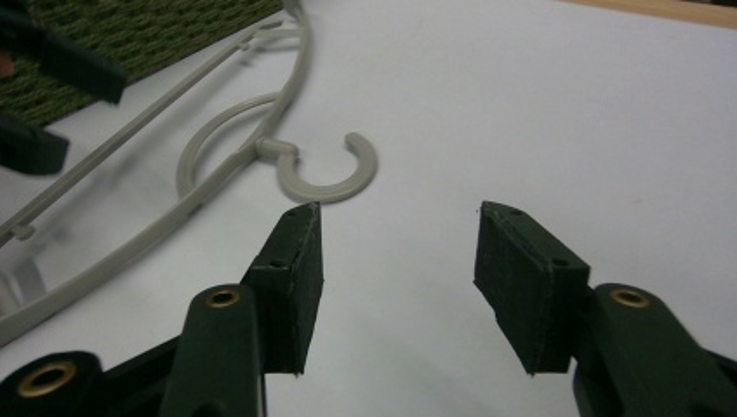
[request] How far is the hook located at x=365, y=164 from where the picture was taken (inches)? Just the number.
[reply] 9.6
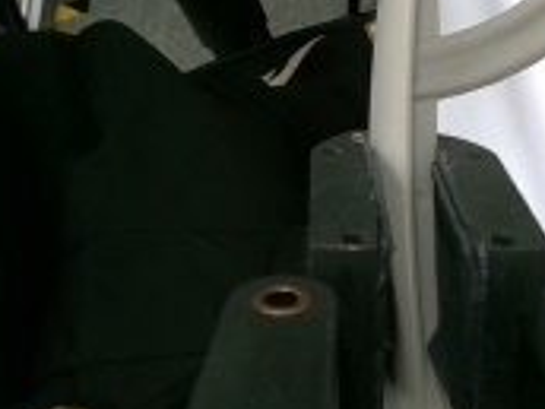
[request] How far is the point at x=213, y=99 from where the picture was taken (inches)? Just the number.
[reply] 15.0
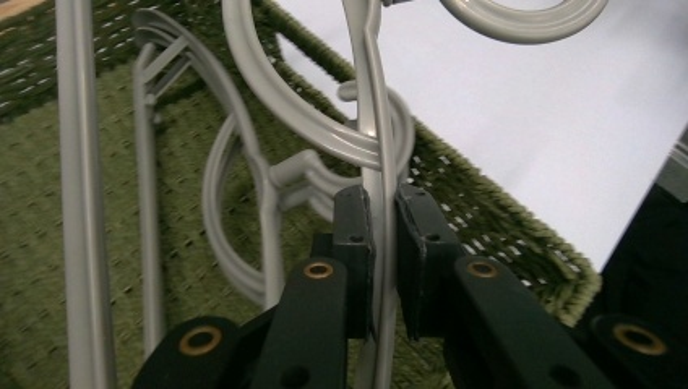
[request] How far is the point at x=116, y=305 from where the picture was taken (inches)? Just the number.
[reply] 9.3
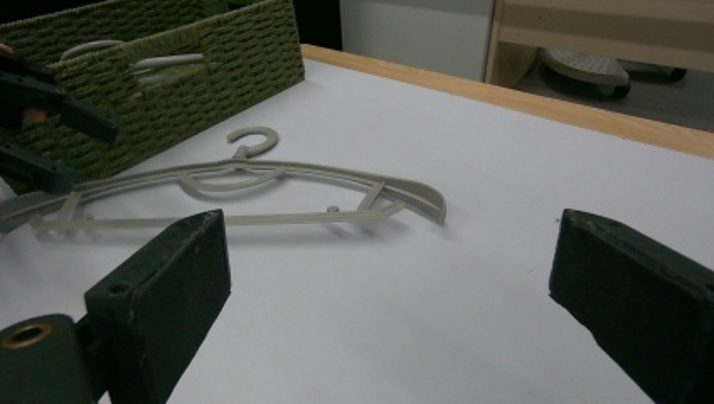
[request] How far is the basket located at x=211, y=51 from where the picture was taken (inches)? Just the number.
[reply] 17.2
